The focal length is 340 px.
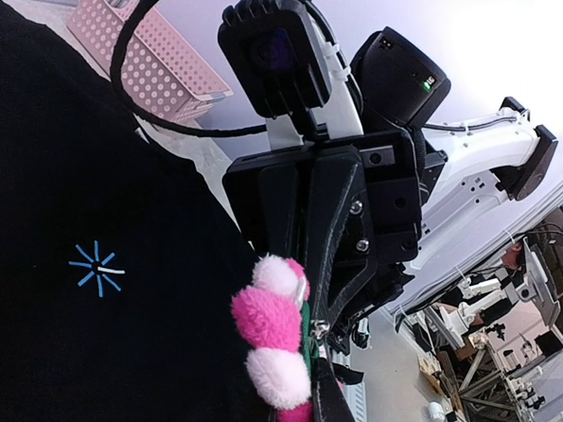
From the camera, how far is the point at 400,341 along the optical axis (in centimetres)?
73.1

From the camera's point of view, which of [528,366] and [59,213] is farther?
[528,366]

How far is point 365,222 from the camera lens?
15.1cm

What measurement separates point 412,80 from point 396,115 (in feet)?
0.088

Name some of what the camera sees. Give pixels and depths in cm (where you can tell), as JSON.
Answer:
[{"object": "starburst", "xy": [96, 267], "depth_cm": 24.9}, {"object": "brooch", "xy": [273, 329]}]

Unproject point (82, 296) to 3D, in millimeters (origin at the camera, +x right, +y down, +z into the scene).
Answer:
(-153, 66, 222)

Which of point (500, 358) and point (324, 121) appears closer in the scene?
point (324, 121)

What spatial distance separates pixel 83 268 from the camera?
0.238 m

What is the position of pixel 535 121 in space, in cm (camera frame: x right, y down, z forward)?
(57.4, -20.1, 58.7)

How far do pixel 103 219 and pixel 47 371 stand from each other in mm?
155

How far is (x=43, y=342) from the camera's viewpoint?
17.3cm

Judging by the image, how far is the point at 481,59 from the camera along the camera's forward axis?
56.1 cm

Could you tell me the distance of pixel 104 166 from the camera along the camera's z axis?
12.81 inches

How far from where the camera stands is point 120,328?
233mm

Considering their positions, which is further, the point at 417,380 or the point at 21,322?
the point at 417,380

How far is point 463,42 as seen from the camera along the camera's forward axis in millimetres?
555

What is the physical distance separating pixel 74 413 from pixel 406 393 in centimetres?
60.3

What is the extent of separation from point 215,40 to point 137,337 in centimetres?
60.1
